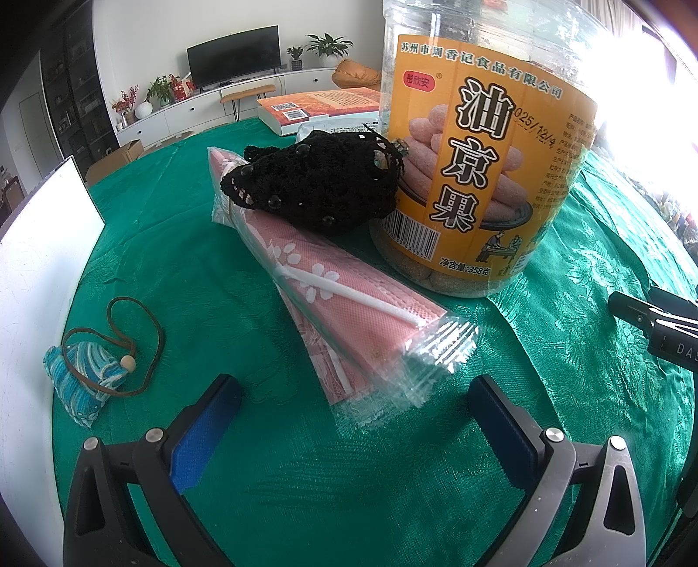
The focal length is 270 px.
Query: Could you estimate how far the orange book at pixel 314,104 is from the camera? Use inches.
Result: Approx. 11.7in.
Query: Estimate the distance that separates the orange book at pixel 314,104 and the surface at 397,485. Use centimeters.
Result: Approx. 40.9cm.
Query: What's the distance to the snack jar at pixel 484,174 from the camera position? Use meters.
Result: Approx. 0.081m.
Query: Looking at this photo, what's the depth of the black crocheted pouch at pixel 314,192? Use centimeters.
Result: Approx. 9.3cm.
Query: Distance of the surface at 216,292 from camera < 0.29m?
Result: Yes.
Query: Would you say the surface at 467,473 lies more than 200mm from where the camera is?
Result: No.
